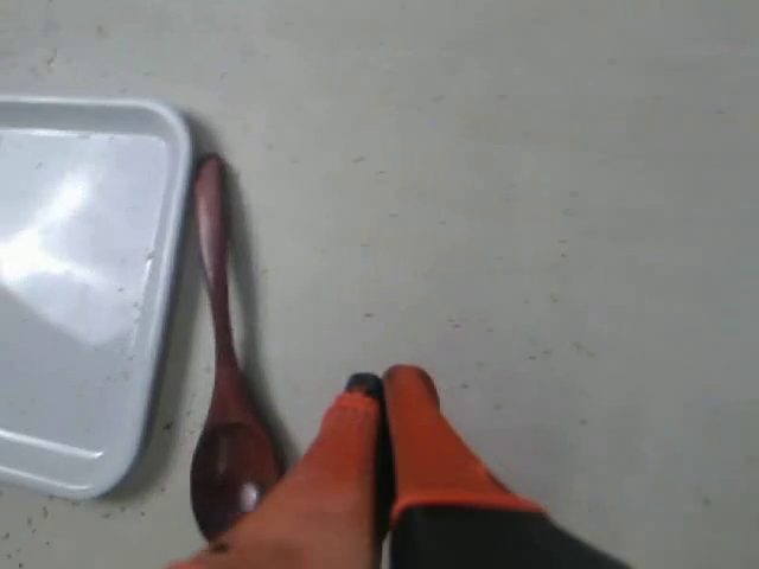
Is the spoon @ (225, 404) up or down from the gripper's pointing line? It's down.
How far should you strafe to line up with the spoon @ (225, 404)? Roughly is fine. It comes to 7 centimetres to the left.
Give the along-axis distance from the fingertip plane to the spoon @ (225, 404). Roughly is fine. It's 12 centimetres.
